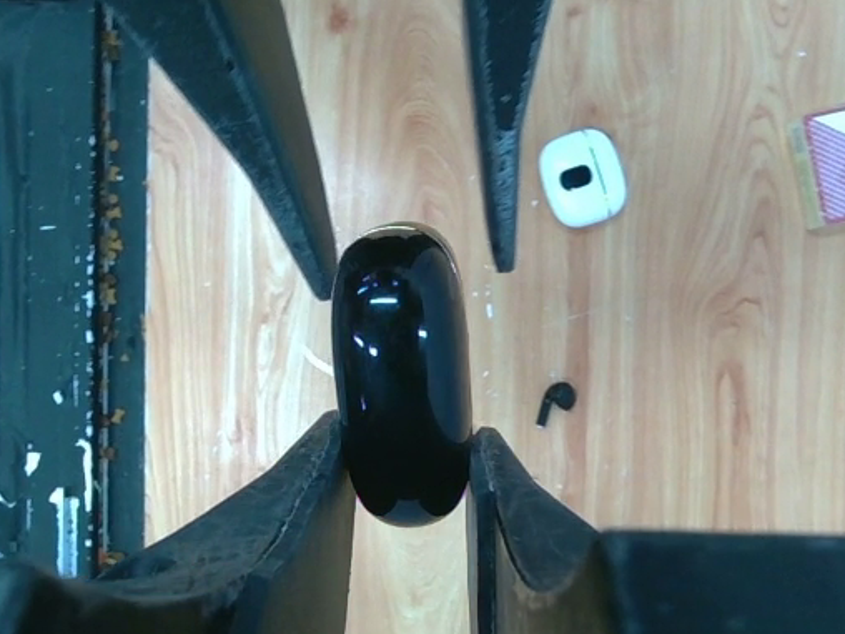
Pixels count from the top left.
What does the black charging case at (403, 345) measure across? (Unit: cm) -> About 2.2 cm
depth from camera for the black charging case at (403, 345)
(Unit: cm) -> About 11.5 cm
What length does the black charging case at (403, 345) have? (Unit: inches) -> About 2.0 in
